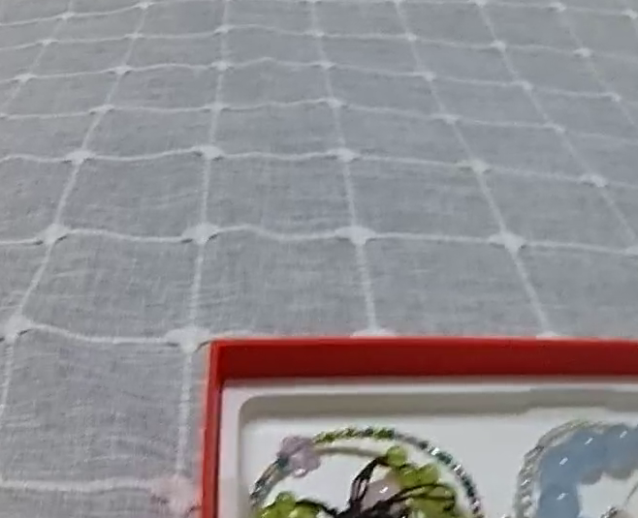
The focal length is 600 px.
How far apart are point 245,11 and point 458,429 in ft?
1.570

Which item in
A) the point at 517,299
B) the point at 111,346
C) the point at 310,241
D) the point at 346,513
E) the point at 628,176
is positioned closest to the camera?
the point at 346,513

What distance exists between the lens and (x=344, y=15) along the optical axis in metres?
0.583

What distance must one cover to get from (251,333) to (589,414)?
132 millimetres

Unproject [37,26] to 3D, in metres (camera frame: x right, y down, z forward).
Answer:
(-0.251, -0.216, 0.579)

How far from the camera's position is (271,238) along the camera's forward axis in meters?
0.326

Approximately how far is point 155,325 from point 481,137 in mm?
241

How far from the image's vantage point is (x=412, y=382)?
0.655ft

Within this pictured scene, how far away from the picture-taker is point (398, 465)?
0.181 meters

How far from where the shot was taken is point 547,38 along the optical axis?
0.572 m

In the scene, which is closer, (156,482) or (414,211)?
(156,482)

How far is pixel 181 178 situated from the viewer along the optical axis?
0.367 m

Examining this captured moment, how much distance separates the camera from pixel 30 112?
1.436 ft

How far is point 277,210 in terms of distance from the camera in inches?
13.58

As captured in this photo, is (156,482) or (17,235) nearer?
(156,482)

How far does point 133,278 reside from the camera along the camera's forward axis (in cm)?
30.2

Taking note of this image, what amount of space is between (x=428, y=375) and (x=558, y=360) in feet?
0.130

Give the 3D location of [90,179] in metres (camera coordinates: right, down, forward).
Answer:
(-0.121, -0.046, 0.367)

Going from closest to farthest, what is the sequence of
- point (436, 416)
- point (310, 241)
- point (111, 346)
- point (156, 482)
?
point (436, 416), point (156, 482), point (111, 346), point (310, 241)

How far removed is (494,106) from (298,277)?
0.239 metres

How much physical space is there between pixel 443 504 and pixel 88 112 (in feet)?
1.165

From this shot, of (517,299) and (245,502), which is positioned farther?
(517,299)

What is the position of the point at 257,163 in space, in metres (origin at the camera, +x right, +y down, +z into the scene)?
(-0.033, -0.052, 0.381)
